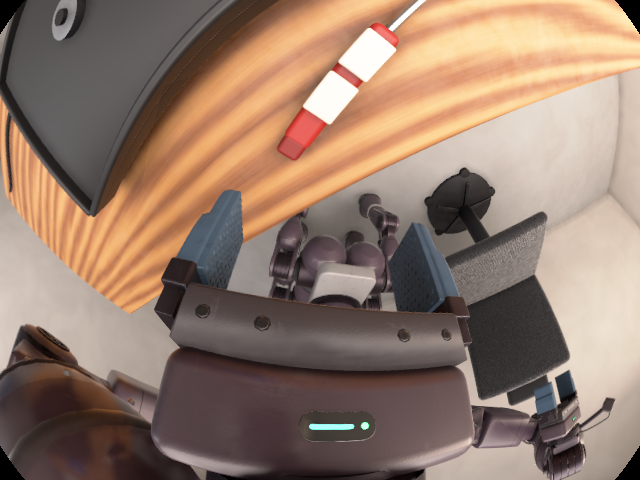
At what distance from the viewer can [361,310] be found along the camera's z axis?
6.9 cm

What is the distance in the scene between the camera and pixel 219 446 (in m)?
0.033

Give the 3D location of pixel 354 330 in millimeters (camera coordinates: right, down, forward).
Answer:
(10, 27, 63)

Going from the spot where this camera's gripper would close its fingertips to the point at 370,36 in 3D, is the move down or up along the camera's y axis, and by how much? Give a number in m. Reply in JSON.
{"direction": "up", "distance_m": 0.186}

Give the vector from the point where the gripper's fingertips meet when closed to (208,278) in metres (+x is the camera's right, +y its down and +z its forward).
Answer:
(-0.046, 0.020, -0.049)

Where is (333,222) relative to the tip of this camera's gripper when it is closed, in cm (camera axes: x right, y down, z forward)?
(7.5, -9.5, 117.9)

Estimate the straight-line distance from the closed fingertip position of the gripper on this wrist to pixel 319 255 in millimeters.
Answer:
589

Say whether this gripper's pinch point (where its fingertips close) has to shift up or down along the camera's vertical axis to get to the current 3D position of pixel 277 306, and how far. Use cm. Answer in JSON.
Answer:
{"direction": "down", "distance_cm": 2.4}

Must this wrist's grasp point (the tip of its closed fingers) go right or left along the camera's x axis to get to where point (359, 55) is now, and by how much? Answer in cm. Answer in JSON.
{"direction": "right", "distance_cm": 3.5}

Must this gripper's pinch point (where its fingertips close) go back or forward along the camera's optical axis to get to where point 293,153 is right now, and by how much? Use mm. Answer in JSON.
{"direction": "forward", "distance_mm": 121}

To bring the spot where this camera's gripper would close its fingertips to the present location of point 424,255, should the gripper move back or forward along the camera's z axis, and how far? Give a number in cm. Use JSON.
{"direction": "back", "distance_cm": 2.6}

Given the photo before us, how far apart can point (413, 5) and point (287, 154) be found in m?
0.225

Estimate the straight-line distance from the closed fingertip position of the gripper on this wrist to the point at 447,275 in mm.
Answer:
71

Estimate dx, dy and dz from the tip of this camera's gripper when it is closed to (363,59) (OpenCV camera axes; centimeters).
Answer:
(3.9, -16.7, 3.8)

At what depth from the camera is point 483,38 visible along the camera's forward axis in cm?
14.3

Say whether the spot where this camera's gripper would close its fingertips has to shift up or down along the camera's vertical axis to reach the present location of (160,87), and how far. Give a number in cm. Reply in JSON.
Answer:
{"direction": "up", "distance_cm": 12.9}

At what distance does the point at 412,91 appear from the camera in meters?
0.210

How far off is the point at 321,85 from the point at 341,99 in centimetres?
2.5

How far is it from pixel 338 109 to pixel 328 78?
0.035 metres

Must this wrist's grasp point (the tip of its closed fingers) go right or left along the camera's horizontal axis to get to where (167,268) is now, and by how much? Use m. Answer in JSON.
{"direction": "left", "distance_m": 0.057}
